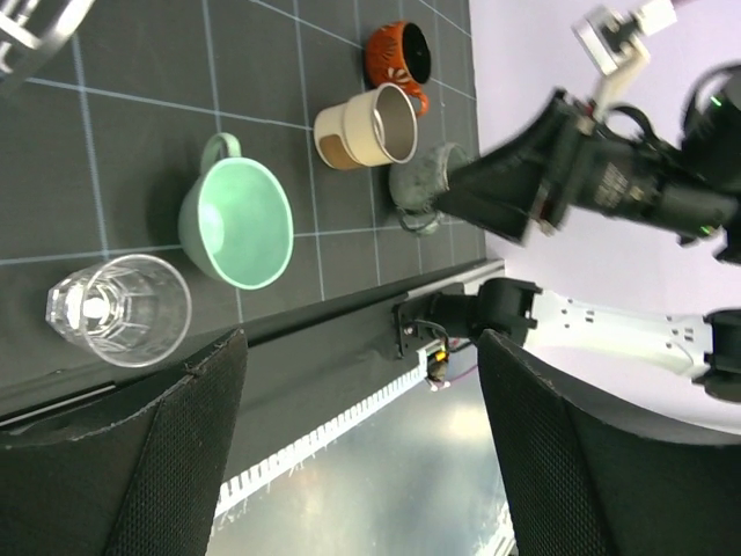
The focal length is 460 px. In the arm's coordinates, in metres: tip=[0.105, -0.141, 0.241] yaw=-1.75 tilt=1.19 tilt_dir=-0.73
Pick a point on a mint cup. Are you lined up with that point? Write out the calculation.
Mint cup: at (237, 224)
Going straight down, the gripper lands at: (72, 317)
Offset right in the picture ≈ 0.114 m
Offset up in the picture ≈ 0.071 m
Picture right, in the arm's axes = (cos(yaw), sin(yaw)) = (cos(-1.75), sin(-1.75)) = (-0.178, -0.984)
Picture up, in the arm's axes = (-sin(yaw), cos(yaw)) = (0.984, -0.178)
Move = offset right · picture right + offset up · picture up = 0.114 · (-0.178, -0.984) + 0.071 · (0.984, -0.178) = (0.050, -0.125) m
Goal = tip + move = (0.105, -0.141) + (0.050, -0.125) = (0.155, -0.266) m
Length of the move = √(0.050² + (-0.125)²) = 0.135 m
Lined up (within 0.02 m)? 0.135 ≥ 0.02, so no
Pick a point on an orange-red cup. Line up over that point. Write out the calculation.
Orange-red cup: at (400, 52)
Going straight down, the gripper lands at: (72, 317)
Offset right in the picture ≈ 0.296 m
Offset up in the picture ≈ 0.282 m
Picture right, in the arm's axes = (cos(yaw), sin(yaw)) = (cos(-1.75), sin(-1.75)) = (-0.178, -0.984)
Picture up, in the arm's axes = (-sin(yaw), cos(yaw)) = (0.984, -0.178)
Move = offset right · picture right + offset up · picture up = 0.296 · (-0.178, -0.984) + 0.282 · (0.984, -0.178) = (0.225, -0.341) m
Goal = tip + move = (0.105, -0.141) + (0.225, -0.341) = (0.330, -0.482) m
Length of the move = √(0.225² + (-0.341)²) = 0.409 m
Lined up before the move (within 0.02 m)? 0.409 ≥ 0.02, so no
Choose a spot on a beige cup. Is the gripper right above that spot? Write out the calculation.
Beige cup: at (371, 126)
Going straight down, the gripper lands at: (72, 317)
Offset right in the picture ≈ 0.218 m
Offset up in the picture ≈ 0.171 m
Picture right, in the arm's axes = (cos(yaw), sin(yaw)) = (cos(-1.75), sin(-1.75)) = (-0.178, -0.984)
Picture up, in the arm's axes = (-sin(yaw), cos(yaw)) = (0.984, -0.178)
Move = offset right · picture right + offset up · picture up = 0.218 · (-0.178, -0.984) + 0.171 · (0.984, -0.178) = (0.129, -0.245) m
Goal = tip + move = (0.105, -0.141) + (0.129, -0.245) = (0.234, -0.386) m
Length of the move = √(0.129² + (-0.245)²) = 0.277 m
Lined up (within 0.02 m)? 0.277 ≥ 0.02, so no
